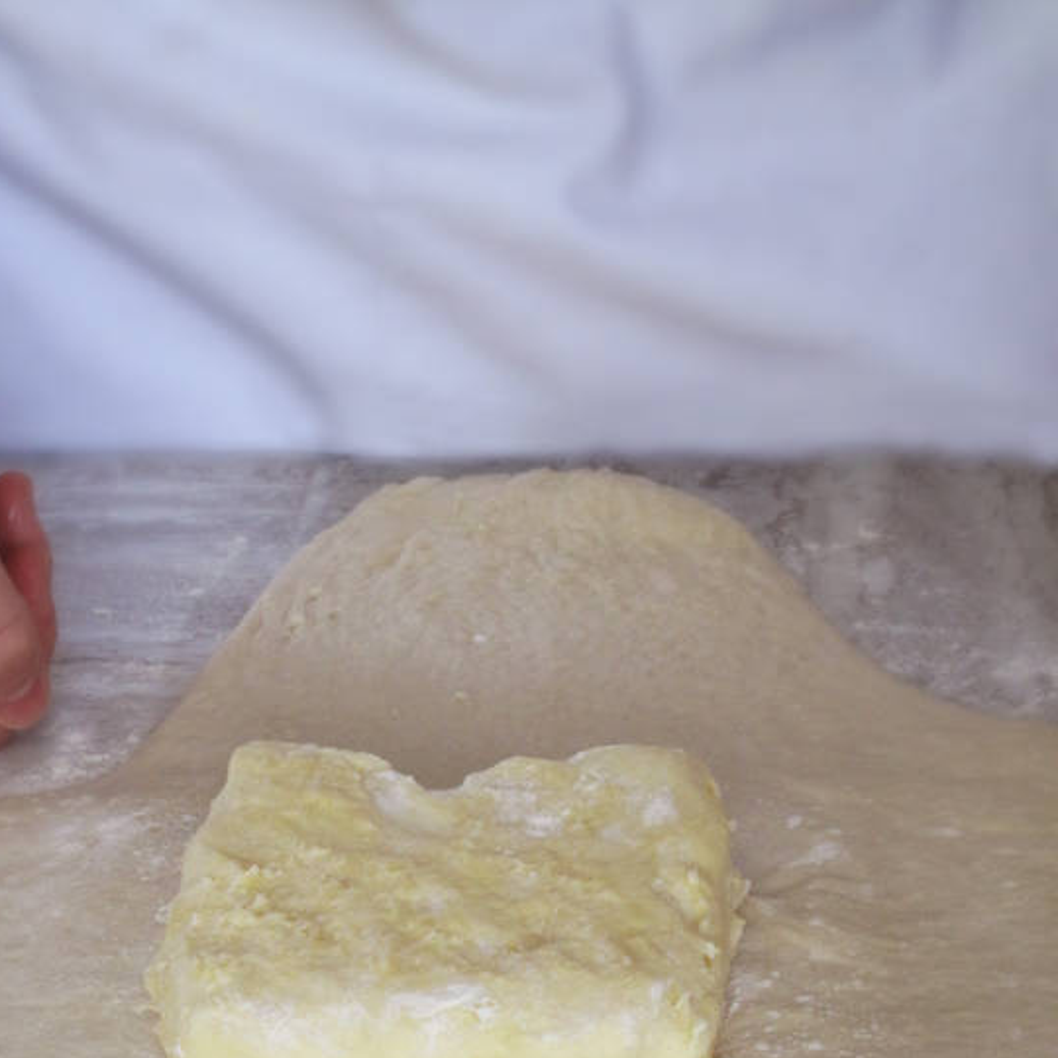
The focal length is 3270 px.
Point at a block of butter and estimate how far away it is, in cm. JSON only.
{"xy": [448, 931], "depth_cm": 89.9}
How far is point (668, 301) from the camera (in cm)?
121.6
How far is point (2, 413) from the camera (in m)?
1.271
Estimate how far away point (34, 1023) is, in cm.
93.9
